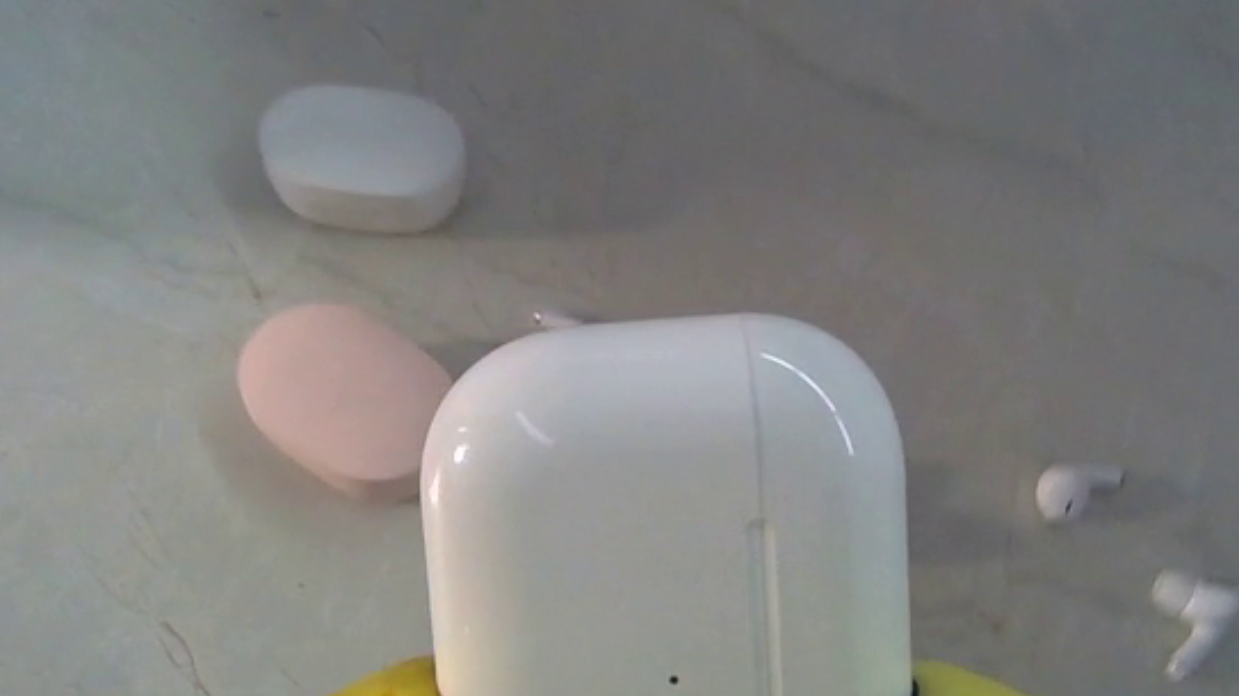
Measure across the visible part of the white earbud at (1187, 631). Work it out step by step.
Real size ≈ 2.9 cm
Edge pixels: (1175, 678), (1201, 581)
Size in the image = sqrt((1201 - 1175)^2 + (678 - 581)^2) = 100 px
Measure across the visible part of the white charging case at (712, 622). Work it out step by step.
Real size ≈ 4.2 cm
Edge pixels: (435, 634), (907, 615)
Size in the image = sqrt((907 - 435)^2 + (634 - 615)^2) = 472 px
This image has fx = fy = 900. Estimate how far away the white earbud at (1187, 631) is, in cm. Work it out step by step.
Distance from the camera = focal length * real size / size in the image = 900 * 2.9 / 100 = 26.1 cm
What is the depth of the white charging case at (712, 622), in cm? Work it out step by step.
Distance from the camera = focal length * real size / size in the image = 900 * 4.2 / 472 = 8.0 cm
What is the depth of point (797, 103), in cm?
33.8
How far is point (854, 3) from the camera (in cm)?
37.0
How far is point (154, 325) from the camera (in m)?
0.253
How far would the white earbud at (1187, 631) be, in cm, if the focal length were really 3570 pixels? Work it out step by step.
Distance from the camera = focal length * real size / size in the image = 3570 * 2.9 / 100 = 103.5 cm
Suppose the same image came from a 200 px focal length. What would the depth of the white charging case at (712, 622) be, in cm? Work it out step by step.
Distance from the camera = focal length * real size / size in the image = 200 * 4.2 / 472 = 1.8 cm
